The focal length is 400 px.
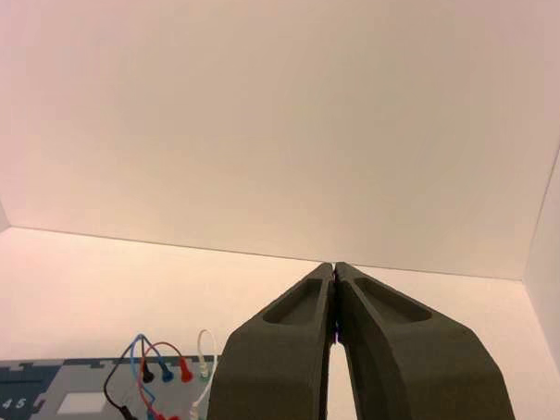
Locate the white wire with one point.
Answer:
(215, 360)

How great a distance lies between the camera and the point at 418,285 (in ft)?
2.300

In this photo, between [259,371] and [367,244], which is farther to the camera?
[367,244]

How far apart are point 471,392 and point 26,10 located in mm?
831

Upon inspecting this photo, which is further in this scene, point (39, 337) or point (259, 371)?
point (39, 337)

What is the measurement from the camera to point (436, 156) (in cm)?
61.5

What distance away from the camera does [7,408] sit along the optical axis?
463 millimetres

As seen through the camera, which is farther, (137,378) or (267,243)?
(267,243)

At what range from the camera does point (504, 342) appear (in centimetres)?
58.2

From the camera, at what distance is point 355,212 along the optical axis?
0.701m

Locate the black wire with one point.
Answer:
[105, 383]

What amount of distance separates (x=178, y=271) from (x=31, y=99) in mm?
414

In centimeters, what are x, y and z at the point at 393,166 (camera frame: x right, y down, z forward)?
(19.0, -7.2, 64.1)

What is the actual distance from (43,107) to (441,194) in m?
0.733

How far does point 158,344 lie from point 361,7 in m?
0.552

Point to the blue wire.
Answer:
(132, 362)

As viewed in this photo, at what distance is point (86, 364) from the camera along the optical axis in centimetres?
50.5

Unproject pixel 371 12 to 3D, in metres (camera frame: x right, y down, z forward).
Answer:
(0.128, -0.276, 0.535)

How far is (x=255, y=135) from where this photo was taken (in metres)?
0.675

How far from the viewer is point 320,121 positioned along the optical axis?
2.076ft

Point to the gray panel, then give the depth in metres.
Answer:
[75,386], 0.479 metres
